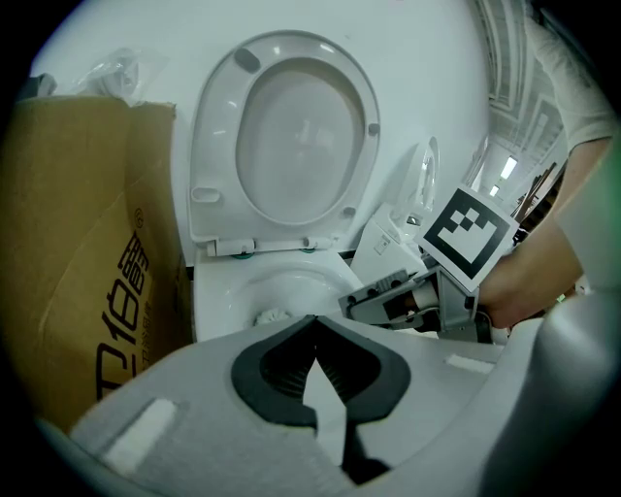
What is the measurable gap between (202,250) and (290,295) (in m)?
0.253

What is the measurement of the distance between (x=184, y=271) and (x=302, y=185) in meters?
0.560

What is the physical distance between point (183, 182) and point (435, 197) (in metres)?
1.297

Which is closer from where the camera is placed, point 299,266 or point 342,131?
point 342,131

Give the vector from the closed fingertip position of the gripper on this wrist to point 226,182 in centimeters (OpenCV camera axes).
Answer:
(-13.3, -14.6, 7.7)

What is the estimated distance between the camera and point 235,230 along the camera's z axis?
0.798ft

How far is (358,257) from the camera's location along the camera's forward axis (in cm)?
94.1

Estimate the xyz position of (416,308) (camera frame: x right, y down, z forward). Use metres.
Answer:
(0.101, 0.060, 0.117)

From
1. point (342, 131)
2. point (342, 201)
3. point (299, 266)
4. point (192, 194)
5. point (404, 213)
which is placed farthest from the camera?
point (404, 213)

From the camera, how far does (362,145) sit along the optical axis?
265 mm

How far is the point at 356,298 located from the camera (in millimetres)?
176

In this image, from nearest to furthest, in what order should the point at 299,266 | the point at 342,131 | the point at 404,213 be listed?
1. the point at 342,131
2. the point at 299,266
3. the point at 404,213

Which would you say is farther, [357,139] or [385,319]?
[357,139]

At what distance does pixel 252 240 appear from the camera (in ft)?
0.906

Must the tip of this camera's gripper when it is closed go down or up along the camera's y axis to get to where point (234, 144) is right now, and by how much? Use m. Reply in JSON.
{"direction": "up", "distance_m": 0.193}

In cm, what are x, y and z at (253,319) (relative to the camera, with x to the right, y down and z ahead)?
(-14.6, 18.6, 33.0)

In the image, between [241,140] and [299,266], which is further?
[299,266]

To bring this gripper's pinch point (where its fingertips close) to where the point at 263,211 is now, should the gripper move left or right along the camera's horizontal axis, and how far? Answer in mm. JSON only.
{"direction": "left", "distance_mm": 98}

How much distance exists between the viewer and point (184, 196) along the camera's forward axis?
1.147ft

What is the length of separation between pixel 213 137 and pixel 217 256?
0.213 m

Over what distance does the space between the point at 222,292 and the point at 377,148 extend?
43.8 centimetres

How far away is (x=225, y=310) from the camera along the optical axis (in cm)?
20.4

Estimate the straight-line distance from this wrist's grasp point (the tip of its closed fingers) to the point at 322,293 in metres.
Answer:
0.305

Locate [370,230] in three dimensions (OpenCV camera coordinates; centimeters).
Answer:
(35.2, -9.4, 84.3)

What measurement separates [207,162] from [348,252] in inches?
39.58

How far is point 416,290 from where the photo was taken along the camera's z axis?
0.374 ft

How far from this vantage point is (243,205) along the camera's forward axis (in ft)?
0.725
